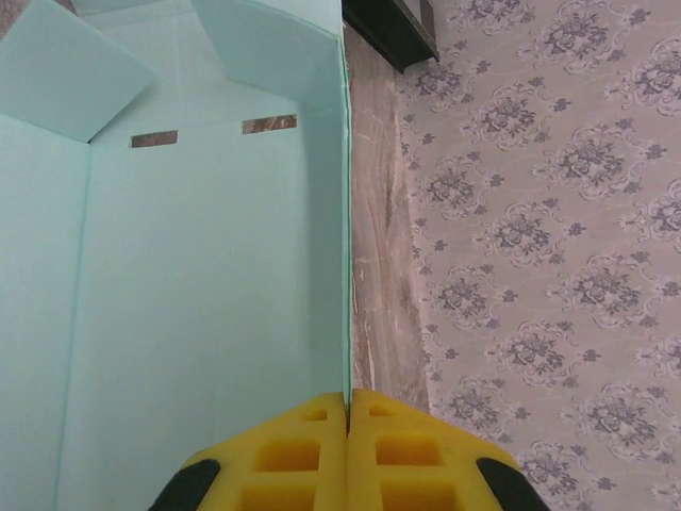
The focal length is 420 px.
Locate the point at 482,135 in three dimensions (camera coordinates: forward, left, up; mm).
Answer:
(418, -142, 121)

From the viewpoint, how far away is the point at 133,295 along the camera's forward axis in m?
0.147

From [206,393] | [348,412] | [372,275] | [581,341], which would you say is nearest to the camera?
[348,412]

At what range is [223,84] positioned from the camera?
142 mm

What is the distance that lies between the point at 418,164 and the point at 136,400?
1.241 feet

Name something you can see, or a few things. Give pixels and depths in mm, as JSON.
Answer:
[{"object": "paper box", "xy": [193, 299], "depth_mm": 143}]

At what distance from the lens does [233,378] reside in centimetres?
13.7

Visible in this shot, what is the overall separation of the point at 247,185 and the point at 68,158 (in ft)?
0.218

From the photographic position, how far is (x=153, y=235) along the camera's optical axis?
148mm

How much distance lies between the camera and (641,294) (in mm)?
350

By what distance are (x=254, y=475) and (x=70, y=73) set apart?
0.131 metres

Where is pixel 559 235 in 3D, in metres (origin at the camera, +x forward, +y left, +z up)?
(0.383, -0.201, 0.019)

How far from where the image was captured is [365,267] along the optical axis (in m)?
0.332

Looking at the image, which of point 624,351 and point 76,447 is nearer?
point 76,447

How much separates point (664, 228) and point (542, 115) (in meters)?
0.143

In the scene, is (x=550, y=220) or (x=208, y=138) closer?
(x=208, y=138)

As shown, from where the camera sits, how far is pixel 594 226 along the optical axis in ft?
1.205

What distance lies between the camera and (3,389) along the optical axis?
0.126 metres
